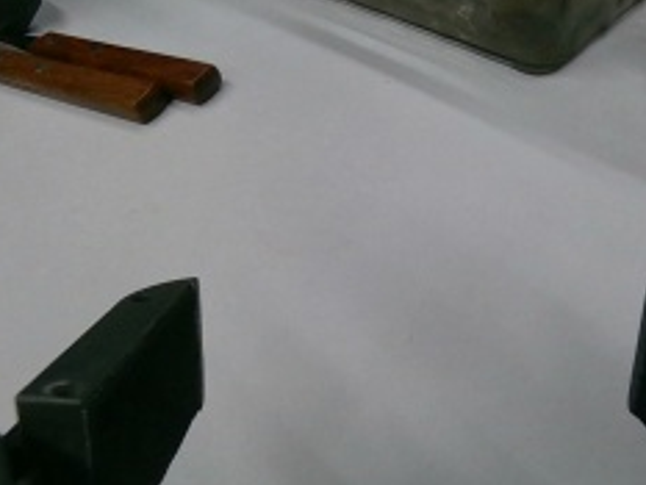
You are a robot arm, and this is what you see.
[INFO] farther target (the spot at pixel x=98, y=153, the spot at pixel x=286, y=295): The spot at pixel x=98, y=153.
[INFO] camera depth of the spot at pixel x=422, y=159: 0.191 m.
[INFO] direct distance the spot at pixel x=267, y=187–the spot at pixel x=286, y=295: 0.045 m.
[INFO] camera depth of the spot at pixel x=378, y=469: 0.127 m.
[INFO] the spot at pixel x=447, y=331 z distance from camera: 0.148 m.
